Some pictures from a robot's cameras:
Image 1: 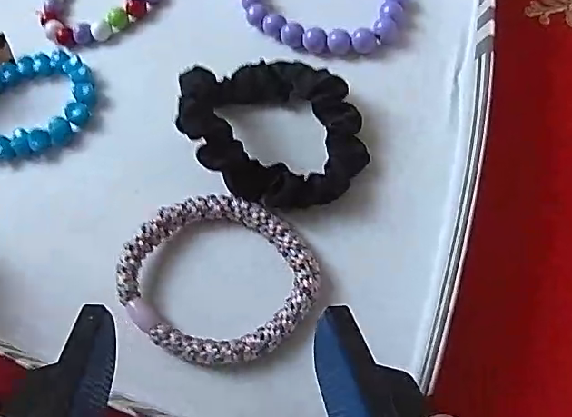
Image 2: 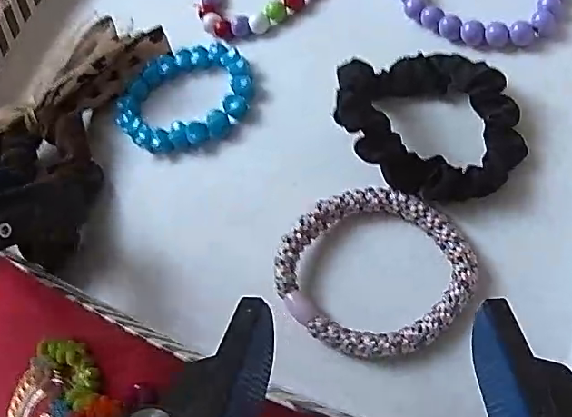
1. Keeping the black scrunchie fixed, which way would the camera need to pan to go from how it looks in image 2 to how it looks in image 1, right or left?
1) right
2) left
1
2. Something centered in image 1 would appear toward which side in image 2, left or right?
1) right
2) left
1
